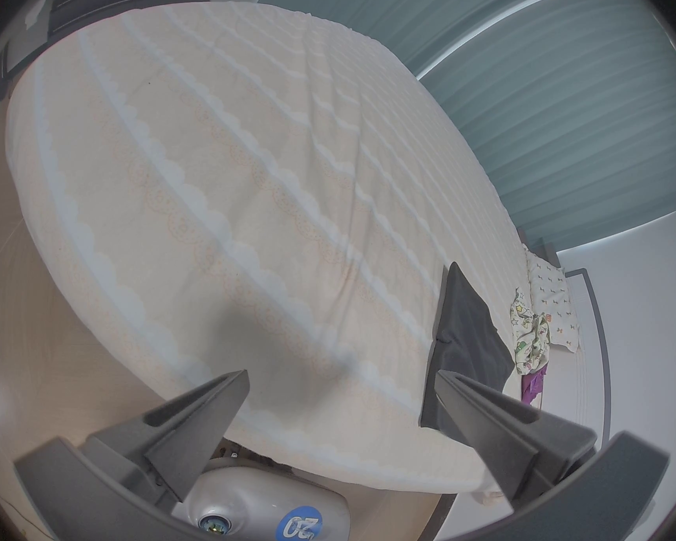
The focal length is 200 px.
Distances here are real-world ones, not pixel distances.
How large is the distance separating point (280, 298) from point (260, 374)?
0.174 feet

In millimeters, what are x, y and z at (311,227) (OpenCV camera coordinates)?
(-23, -37, 173)

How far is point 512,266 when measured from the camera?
0.704 meters

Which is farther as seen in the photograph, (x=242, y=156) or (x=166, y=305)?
(x=242, y=156)

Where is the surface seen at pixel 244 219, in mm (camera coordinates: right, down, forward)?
(-68, -38, 140)

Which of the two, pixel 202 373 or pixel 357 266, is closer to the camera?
pixel 202 373

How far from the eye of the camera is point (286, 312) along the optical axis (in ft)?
0.462

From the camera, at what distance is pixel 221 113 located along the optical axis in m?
0.148

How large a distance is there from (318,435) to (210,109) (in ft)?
0.968

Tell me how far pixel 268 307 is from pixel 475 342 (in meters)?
0.308

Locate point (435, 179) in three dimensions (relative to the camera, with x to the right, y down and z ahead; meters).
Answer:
(0.204, -0.192, 0.384)

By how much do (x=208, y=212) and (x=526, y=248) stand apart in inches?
70.84

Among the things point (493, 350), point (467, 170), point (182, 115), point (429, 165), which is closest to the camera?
point (182, 115)

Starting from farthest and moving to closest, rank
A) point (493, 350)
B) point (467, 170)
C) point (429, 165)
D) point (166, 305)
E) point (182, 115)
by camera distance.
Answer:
1. point (467, 170)
2. point (429, 165)
3. point (493, 350)
4. point (182, 115)
5. point (166, 305)

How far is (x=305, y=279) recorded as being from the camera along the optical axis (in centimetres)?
15.7

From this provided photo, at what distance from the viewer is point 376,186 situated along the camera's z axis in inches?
9.69

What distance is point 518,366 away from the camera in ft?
1.524

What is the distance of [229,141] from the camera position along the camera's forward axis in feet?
0.484

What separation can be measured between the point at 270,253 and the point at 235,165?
8.1cm

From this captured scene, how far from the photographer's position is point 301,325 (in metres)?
0.144

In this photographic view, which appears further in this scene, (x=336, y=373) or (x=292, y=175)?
(x=292, y=175)

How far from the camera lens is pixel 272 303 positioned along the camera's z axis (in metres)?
0.137

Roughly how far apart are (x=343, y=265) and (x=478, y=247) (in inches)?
17.00
